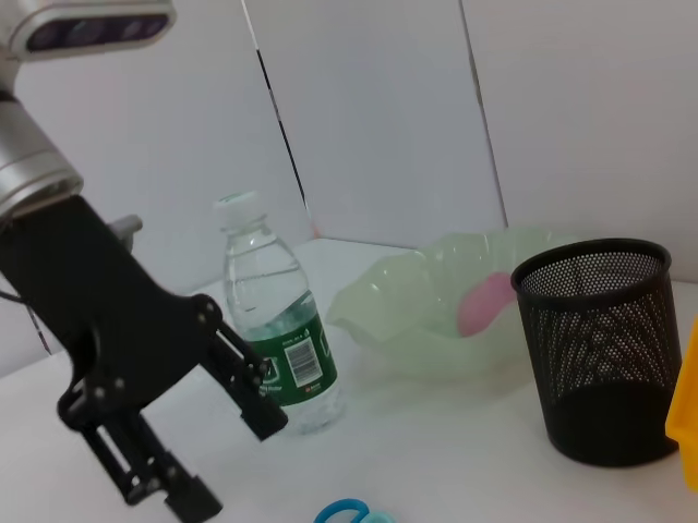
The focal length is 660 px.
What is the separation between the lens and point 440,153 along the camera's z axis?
0.714 metres

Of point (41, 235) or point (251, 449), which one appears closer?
point (41, 235)

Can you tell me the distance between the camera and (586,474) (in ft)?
1.185

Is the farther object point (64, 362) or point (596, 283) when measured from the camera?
point (64, 362)

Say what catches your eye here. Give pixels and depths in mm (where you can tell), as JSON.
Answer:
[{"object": "pale green fruit plate", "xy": [436, 316], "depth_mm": 588}, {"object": "water bottle", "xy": [273, 338]}]

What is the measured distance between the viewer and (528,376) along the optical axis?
0.471 metres

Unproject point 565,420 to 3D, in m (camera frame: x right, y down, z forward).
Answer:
(0.115, 0.087, 0.366)

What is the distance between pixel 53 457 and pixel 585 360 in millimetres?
437

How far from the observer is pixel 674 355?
1.146ft

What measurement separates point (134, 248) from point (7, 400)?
24.8cm

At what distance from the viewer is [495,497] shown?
1.189 ft

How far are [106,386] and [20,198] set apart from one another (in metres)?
0.085

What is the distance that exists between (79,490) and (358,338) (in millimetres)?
234

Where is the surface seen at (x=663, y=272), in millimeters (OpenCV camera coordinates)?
(154, 5, 334)

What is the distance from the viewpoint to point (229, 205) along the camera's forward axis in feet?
1.438

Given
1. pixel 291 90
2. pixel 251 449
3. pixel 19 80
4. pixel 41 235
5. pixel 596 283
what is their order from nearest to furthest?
1. pixel 41 235
2. pixel 596 283
3. pixel 251 449
4. pixel 19 80
5. pixel 291 90

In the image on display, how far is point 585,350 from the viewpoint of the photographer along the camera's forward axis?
342 mm

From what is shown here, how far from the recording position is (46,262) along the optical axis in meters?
0.281
